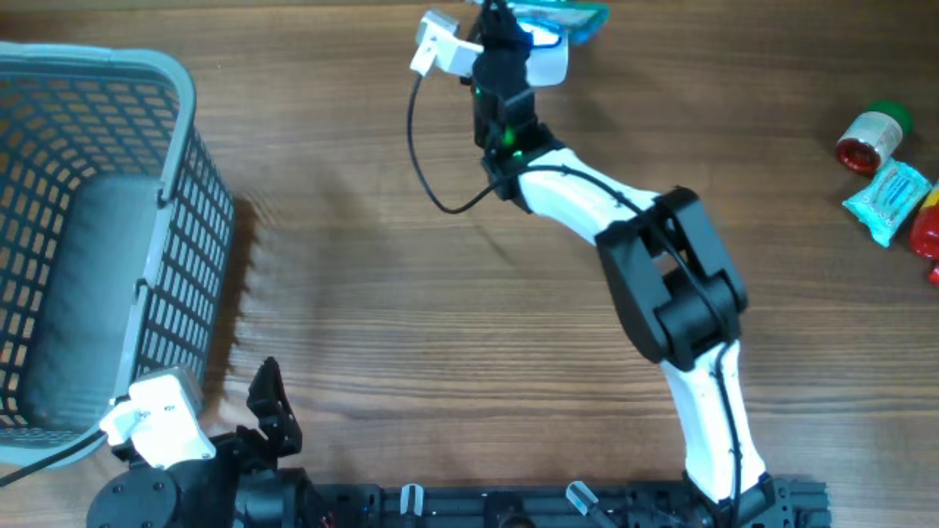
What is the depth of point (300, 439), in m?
0.585
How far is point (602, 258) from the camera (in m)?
0.561
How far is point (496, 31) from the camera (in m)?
0.761
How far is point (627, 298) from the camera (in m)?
0.555
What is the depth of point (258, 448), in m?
0.546
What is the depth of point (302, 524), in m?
0.702
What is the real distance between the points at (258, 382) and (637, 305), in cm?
32.8
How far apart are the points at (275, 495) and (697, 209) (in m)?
0.503
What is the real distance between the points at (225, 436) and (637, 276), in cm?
35.5
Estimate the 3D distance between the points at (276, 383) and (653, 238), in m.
0.362
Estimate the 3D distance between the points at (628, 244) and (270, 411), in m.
0.325
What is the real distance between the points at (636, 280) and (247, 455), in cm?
34.8
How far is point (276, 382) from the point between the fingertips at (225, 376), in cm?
5.6
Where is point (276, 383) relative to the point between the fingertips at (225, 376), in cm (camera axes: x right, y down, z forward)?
5.3, 0.4, -1.7
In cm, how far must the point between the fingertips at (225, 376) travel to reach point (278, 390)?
6.0
